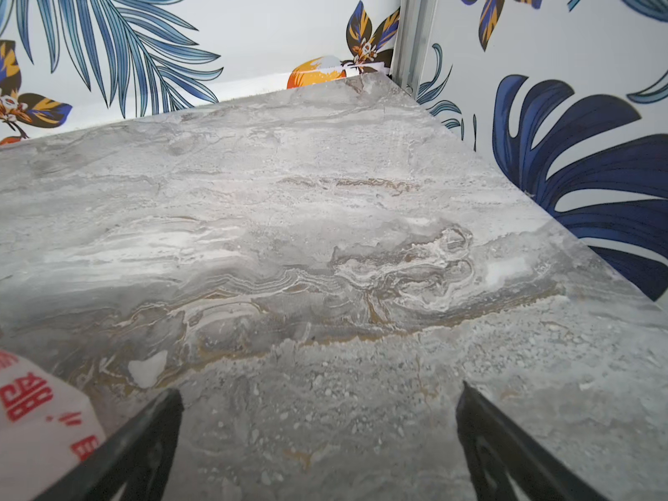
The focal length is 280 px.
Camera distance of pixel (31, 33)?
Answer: Maybe 27.8 cm.
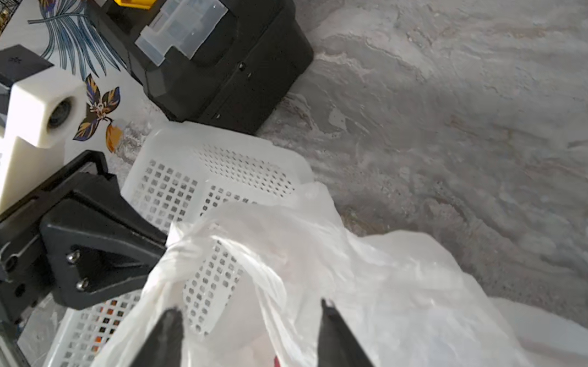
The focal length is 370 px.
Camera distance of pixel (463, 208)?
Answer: Maybe 38.3 cm.
